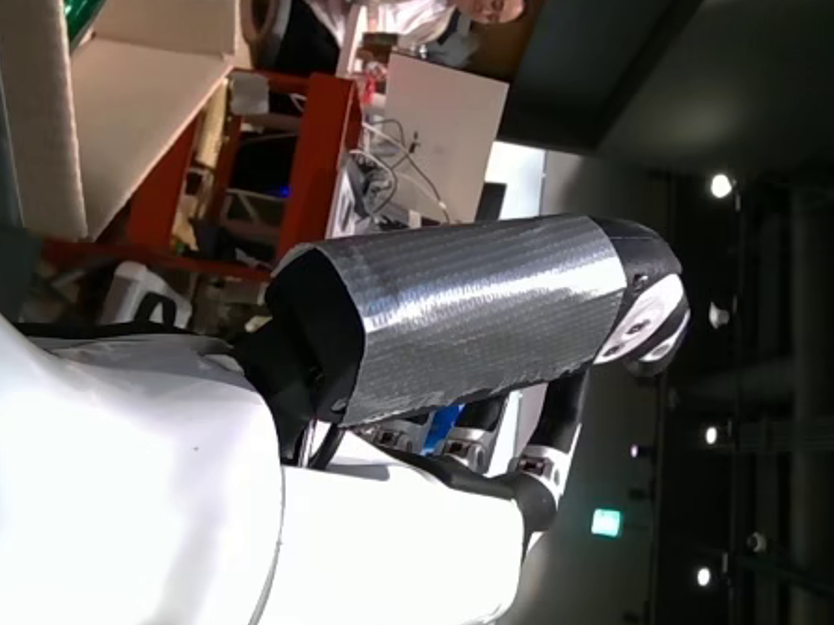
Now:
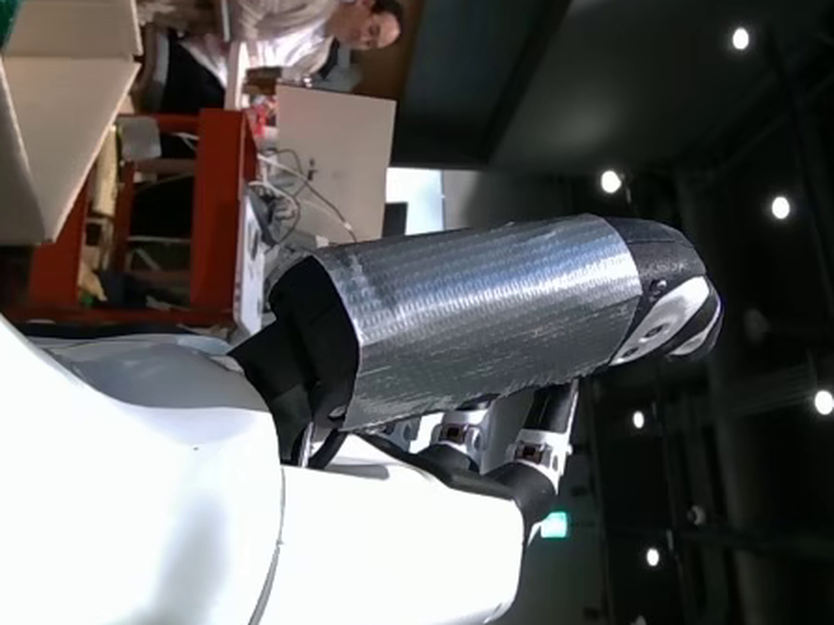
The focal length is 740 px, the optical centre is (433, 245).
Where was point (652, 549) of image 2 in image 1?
[704, 567]
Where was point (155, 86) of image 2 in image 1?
[273, 39]
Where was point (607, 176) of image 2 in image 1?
[718, 179]
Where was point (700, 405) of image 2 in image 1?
[780, 431]
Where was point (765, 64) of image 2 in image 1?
out of view
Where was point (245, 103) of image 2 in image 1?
[357, 67]
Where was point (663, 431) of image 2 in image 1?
[735, 451]
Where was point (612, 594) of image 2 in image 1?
[656, 603]
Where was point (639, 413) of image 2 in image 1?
[713, 427]
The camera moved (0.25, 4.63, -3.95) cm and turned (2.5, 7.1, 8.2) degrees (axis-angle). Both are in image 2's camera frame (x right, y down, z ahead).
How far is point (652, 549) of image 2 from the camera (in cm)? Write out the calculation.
In image 1: (704, 567)
Lens distortion: small
With the camera's turn undone = (704, 567) rotated by (-2.5, -7.1, -8.2) degrees = (652, 557)
Parallax in y = 557 − 549 = 8 px, too small to triangulate
Depth by eye ≈ 530.5 cm
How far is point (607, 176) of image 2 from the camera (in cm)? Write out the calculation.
In image 1: (718, 179)
Lens distortion: small
With the camera's turn undone = (718, 179) rotated by (-2.5, -7.1, -8.2) degrees = (607, 181)
Parallax in y = 181 − 176 = 5 px, too small to triangulate
Depth by eye ≈ 580.2 cm
